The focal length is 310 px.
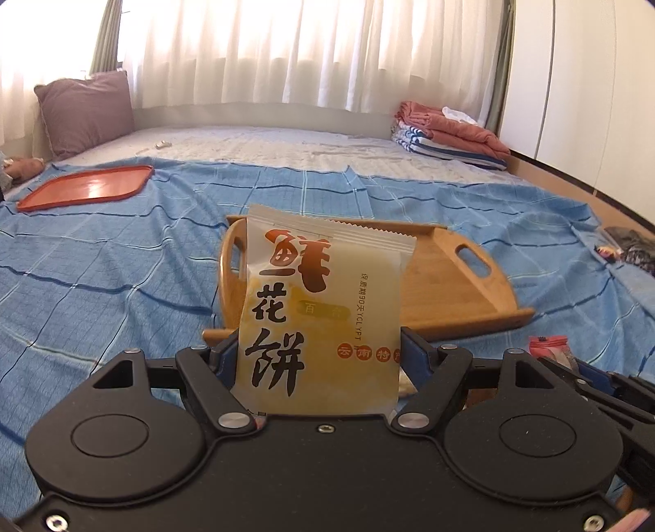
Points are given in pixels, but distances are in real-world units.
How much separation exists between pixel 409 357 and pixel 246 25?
5.766ft

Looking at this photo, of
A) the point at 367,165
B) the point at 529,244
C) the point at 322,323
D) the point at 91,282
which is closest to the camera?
the point at 322,323

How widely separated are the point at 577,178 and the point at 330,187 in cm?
112.3

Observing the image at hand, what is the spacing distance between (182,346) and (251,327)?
0.159 m

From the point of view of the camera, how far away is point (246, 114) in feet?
4.985

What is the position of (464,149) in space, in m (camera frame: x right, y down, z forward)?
(0.669, -0.530, 1.322)

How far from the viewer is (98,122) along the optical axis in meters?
1.048

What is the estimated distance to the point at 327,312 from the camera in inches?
5.35

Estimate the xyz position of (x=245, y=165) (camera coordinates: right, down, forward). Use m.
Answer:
(-0.222, -0.253, 0.785)

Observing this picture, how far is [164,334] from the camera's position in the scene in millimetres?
250

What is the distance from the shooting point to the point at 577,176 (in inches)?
37.28

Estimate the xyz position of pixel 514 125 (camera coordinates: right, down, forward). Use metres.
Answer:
(1.025, -0.726, 1.330)

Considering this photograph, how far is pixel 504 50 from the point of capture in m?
1.323

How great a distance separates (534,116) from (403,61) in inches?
31.27

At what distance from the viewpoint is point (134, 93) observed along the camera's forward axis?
1.314 metres

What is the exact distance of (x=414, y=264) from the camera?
425mm

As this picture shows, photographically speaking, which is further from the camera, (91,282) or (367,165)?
(367,165)

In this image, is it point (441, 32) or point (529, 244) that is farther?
point (441, 32)

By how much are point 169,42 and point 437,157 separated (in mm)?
1572

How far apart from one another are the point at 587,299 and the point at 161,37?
2.055 m

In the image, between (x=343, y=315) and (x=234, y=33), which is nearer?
(x=343, y=315)

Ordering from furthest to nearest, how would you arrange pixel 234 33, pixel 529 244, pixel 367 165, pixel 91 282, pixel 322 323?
pixel 234 33, pixel 367 165, pixel 529 244, pixel 91 282, pixel 322 323

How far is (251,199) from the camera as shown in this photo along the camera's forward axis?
0.579 meters
